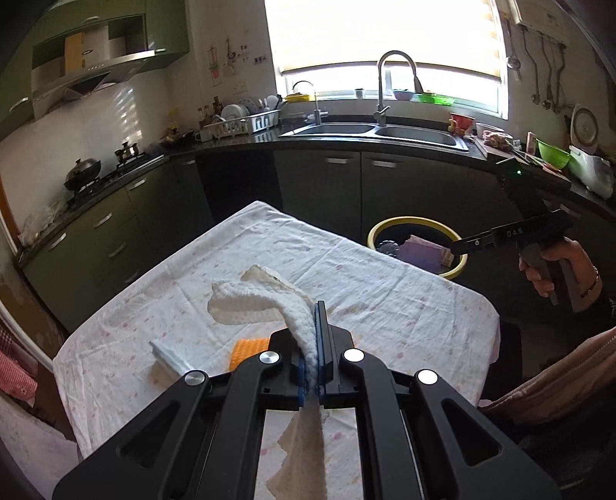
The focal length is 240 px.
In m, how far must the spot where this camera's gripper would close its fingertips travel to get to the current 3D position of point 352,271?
0.255

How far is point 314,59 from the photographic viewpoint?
1.112 metres

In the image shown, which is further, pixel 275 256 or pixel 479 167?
pixel 479 167

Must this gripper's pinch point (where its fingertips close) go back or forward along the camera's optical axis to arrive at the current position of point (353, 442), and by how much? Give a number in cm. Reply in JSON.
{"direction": "forward", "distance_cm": 4.6}

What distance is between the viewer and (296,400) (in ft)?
0.212

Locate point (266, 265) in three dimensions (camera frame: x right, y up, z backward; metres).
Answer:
(-0.067, -0.020, -0.408)

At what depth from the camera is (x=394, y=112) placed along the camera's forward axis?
108.1cm

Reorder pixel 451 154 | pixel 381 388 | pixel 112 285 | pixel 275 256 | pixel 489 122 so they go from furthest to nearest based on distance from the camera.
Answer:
pixel 112 285
pixel 489 122
pixel 451 154
pixel 275 256
pixel 381 388

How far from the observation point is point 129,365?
0.254 meters

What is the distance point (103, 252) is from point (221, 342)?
52.89 inches

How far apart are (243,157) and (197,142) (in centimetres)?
63.8

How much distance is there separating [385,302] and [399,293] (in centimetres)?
2.8

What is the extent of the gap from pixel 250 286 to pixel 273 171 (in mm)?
1009

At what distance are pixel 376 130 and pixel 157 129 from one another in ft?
5.899

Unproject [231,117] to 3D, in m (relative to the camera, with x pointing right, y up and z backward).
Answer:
(-0.491, 0.915, -1.342)

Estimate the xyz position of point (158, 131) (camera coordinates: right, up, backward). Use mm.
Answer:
(-1274, 1063, -1571)

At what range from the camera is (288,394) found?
65mm

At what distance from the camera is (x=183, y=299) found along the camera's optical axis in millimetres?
359

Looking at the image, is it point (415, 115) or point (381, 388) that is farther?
point (415, 115)

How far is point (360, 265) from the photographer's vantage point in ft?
1.257

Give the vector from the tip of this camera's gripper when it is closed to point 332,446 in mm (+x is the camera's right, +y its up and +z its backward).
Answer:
(26, -155, -46)

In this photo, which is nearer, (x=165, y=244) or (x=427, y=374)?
(x=427, y=374)

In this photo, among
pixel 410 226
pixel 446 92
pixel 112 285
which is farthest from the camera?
pixel 112 285

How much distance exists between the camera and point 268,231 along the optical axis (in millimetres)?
495

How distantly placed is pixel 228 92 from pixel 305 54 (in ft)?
2.154

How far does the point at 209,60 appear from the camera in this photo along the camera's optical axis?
50.45 inches

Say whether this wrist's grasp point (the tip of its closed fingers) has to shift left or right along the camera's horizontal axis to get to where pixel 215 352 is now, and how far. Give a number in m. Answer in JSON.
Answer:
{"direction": "left", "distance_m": 0.119}
